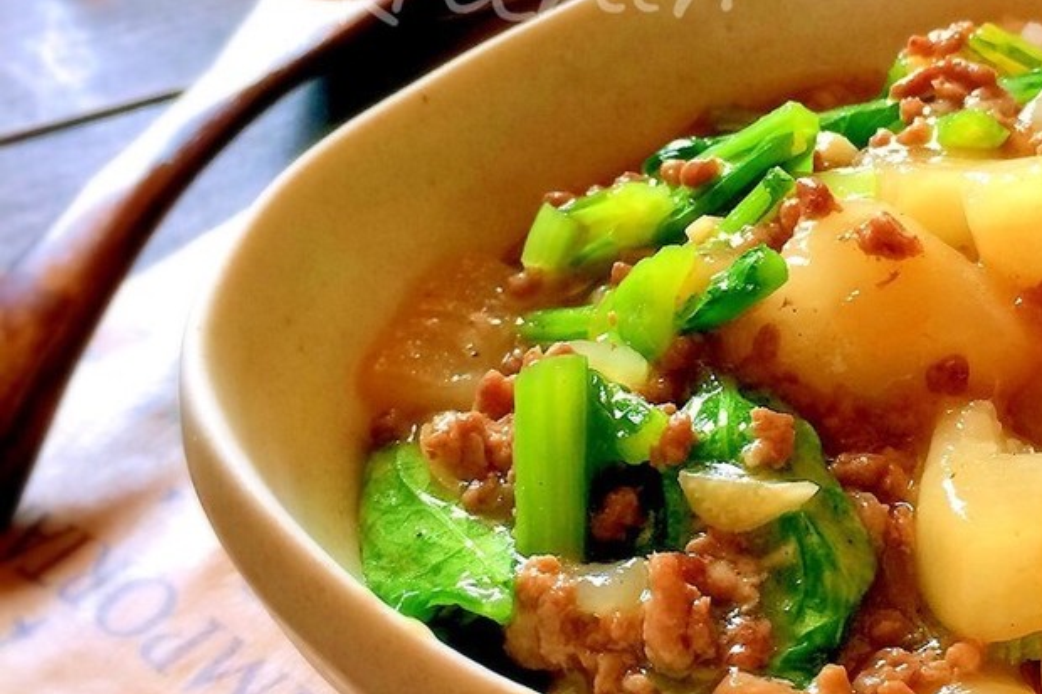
**How far off is the green leafy vegetable at (x=794, y=540) from whoever took this picture?**
285 millimetres.

